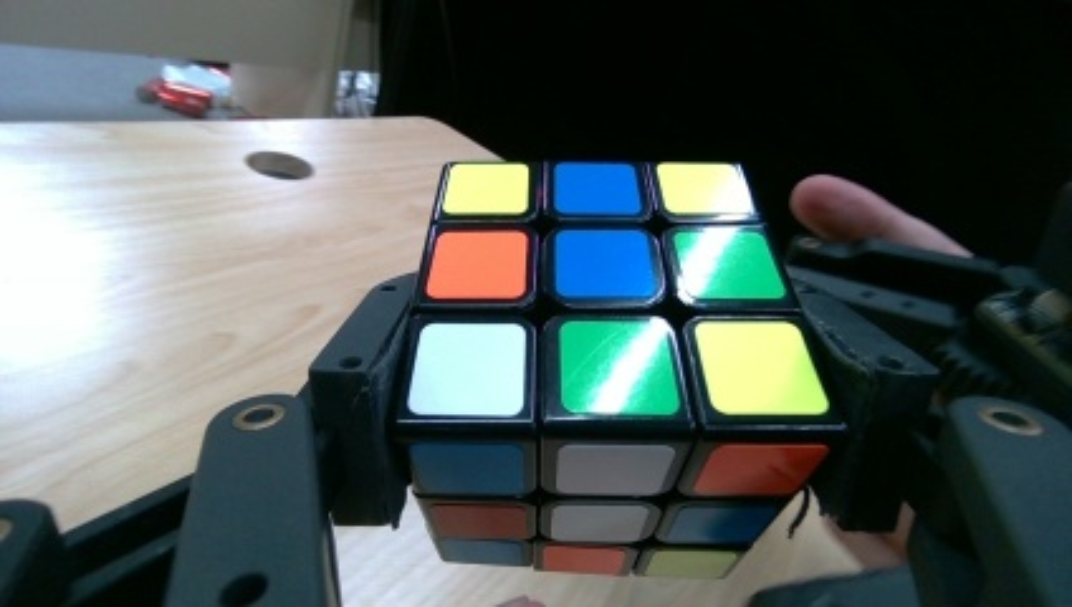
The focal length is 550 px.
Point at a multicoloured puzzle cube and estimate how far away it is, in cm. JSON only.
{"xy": [620, 426], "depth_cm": 7.5}
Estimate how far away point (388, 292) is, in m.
0.097
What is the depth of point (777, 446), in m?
0.075
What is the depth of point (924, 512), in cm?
7.0
